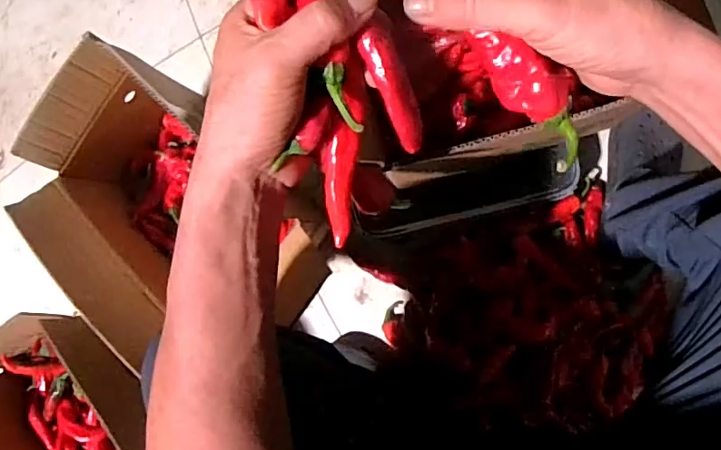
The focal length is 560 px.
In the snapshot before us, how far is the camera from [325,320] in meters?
0.80

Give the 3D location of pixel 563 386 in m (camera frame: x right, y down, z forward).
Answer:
(0.254, 0.214, 0.664)

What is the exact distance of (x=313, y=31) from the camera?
0.25 m

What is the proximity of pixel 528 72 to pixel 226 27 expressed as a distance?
0.16 m

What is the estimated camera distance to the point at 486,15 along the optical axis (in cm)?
22.4

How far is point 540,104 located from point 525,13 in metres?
0.05

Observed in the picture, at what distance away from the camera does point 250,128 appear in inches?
10.45

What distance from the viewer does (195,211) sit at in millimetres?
285

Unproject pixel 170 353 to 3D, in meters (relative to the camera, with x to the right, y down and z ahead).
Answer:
(-0.111, 0.073, 0.301)

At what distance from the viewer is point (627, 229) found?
590 mm

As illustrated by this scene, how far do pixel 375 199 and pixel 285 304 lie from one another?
0.732ft

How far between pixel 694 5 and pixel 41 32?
1053mm

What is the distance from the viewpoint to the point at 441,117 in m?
0.58

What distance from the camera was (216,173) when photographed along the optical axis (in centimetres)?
27.8

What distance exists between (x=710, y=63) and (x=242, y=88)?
0.723 feet

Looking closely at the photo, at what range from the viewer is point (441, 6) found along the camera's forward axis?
23.3cm

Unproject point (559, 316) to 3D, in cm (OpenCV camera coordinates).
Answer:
(23.9, 11.5, 64.4)
